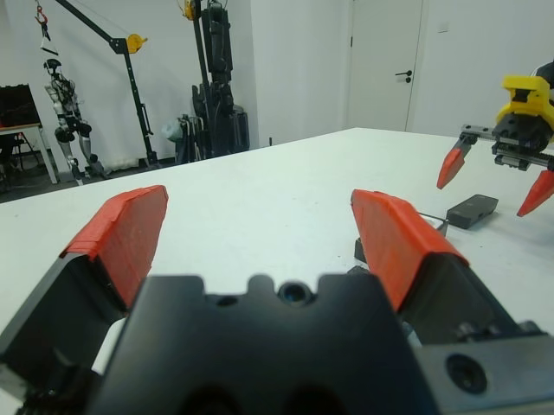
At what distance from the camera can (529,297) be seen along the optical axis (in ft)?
0.701

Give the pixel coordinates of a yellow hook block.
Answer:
(134, 41)

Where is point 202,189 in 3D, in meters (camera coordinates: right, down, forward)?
(-0.106, -0.051, 0.480)

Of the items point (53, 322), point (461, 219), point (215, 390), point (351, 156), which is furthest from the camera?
point (351, 156)

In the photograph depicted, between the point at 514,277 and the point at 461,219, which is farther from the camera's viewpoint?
the point at 461,219

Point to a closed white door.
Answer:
(385, 63)

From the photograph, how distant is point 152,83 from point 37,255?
3070 mm

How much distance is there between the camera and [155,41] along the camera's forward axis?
2.686 m

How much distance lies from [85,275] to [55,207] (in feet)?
1.499

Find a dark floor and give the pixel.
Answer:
(32, 182)

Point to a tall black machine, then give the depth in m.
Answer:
[217, 78], 1.722 m

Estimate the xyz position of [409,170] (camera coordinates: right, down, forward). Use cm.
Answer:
(31.1, -9.7, 54.1)

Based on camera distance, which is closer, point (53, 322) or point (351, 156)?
point (53, 322)

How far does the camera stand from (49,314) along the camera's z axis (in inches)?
2.45

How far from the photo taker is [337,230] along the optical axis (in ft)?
1.091

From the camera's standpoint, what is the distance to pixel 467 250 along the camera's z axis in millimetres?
281

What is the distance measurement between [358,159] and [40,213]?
0.648 metres

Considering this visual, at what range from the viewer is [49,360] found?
60mm

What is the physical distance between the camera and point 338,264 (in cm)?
27.0

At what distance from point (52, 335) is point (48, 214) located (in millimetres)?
441

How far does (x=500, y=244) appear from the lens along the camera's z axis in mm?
290
